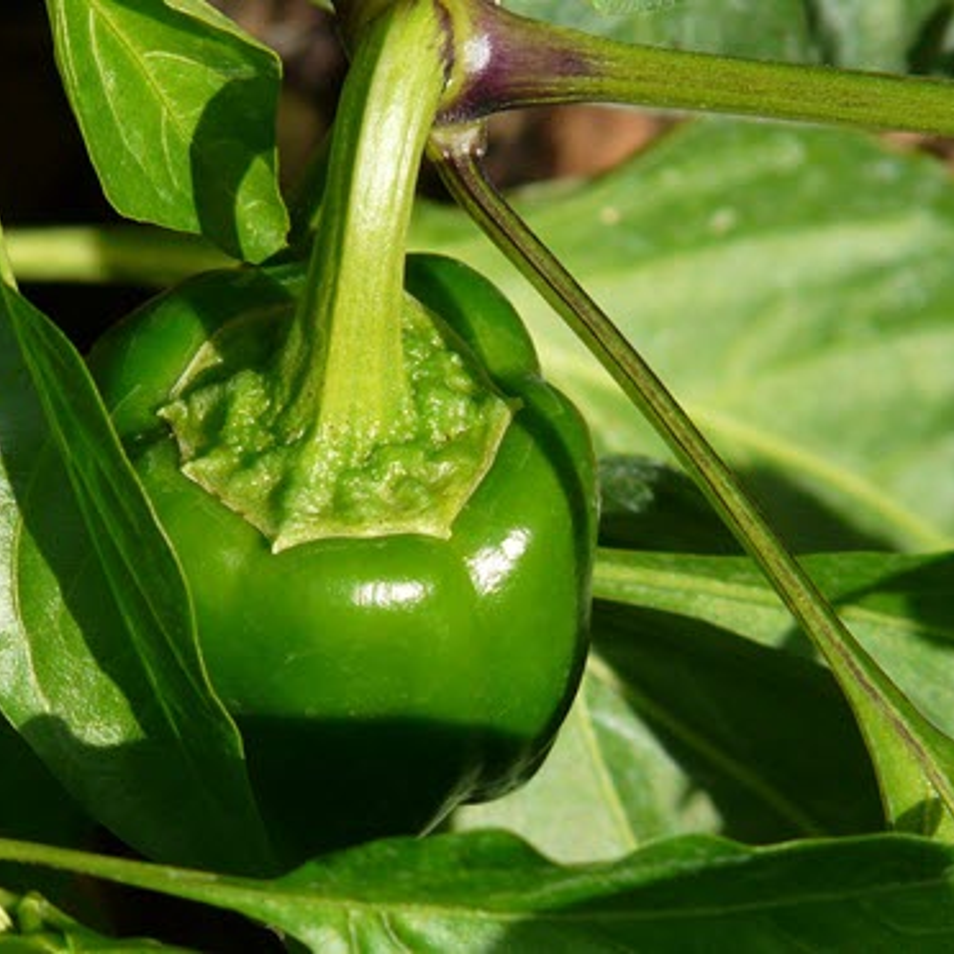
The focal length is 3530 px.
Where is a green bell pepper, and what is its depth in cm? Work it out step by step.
Position in the image: (378, 611)
Edges: (255, 273), (460, 801)
Apparent span = sqrt((460 - 255)^2 + (801 - 273)^2) = 566 px
True span ≈ 7.8 cm
Distance from the camera = focal length * true span / apparent span = 3530 * 7.8 / 566 = 48.6 cm
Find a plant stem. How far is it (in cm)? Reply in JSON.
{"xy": [724, 496], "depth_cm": 47.9}
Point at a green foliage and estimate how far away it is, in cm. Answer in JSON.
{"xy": [75, 598], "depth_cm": 46.5}
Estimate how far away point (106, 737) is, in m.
0.463
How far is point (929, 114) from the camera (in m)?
0.485
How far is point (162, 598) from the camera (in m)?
0.447
